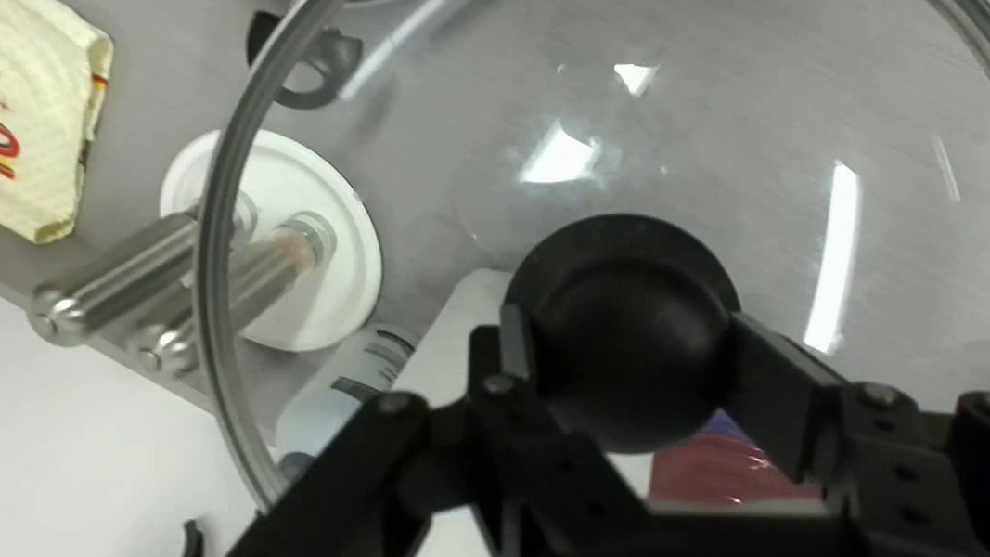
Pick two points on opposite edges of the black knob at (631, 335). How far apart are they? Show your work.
Real size ≈ 6.0 cm
Endpoints: (599, 216), (662, 449)
Size in the image = √((662 - 599)² + (449 - 216)²) = 241 px
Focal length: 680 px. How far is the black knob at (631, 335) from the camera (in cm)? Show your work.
Distance from the camera = focal length · real size / size in the image = 680 · 6.0 / 241 = 16.9 cm
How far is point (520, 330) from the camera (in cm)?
15.0
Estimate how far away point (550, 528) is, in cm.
8.8
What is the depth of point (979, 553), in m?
0.082
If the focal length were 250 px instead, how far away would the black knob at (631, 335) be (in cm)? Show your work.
Distance from the camera = focal length · real size / size in the image = 250 · 6.0 / 241 = 6.2 cm
